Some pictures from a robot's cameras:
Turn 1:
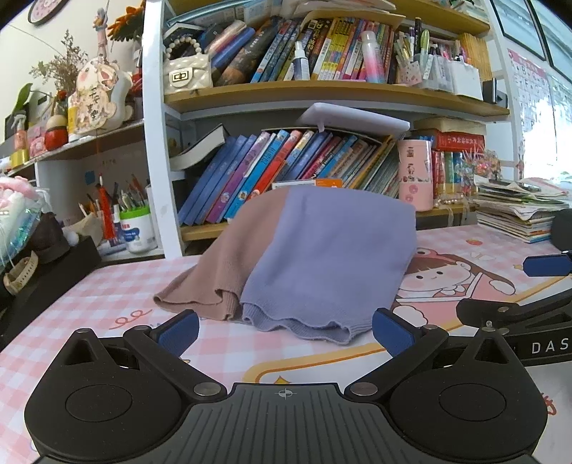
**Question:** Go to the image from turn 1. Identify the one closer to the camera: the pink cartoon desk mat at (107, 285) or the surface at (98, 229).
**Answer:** The pink cartoon desk mat at (107, 285).

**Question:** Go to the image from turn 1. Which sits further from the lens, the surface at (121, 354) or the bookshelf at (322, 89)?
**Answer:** The bookshelf at (322, 89).

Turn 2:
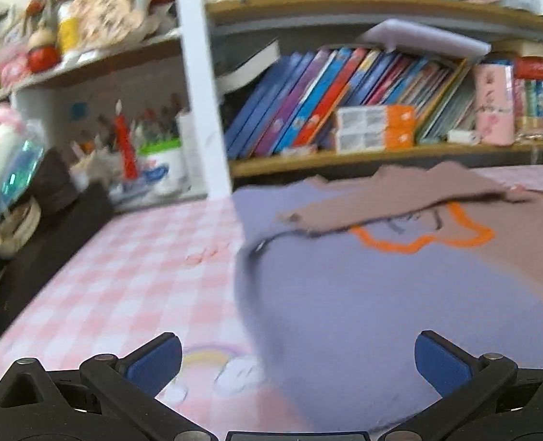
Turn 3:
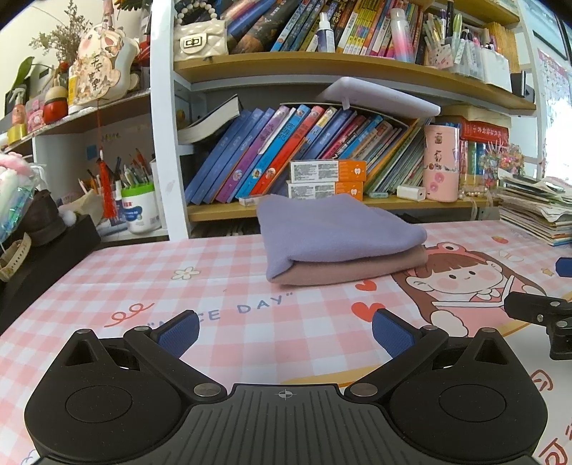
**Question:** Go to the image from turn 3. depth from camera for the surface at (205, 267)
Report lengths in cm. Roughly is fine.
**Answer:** 36 cm.

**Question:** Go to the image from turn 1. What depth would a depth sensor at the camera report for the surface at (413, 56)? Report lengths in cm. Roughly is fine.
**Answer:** 45 cm.

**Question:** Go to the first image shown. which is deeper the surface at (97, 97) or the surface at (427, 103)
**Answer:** The surface at (427, 103).

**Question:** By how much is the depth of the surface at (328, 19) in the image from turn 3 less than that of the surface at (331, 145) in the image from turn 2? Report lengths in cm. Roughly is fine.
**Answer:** 25 cm.

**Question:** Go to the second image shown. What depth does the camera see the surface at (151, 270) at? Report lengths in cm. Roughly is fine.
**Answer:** 36 cm.

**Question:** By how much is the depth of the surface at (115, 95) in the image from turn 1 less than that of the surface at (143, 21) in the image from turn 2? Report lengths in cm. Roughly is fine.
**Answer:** 10 cm.

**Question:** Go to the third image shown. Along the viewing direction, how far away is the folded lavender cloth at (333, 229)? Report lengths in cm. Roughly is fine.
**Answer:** 30 cm.

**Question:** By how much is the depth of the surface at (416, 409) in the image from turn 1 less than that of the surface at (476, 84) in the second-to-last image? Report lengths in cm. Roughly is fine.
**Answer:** 54 cm.

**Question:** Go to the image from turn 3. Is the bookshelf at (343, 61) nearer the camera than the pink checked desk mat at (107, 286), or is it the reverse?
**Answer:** The pink checked desk mat.

